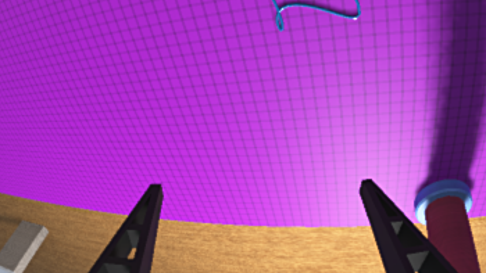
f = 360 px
- Is the spot at pixel (403, 14) found on the right side of the jaws from the camera's view? (yes/no)
= yes
- Estimate how much forward motion is left before the fingertips come level with the spot at pixel (56, 47). Report lengths in millimeters. Number only.
= 345
- Side offset from my fingertips to the spot at pixel (56, 47)? Report lengths in millimeters.
= 265 to the left
- Looking down the gripper's axis, how far ahead of the tips is the spot at pixel (403, 14)? Report lengths in millimeters. Number only.
= 226
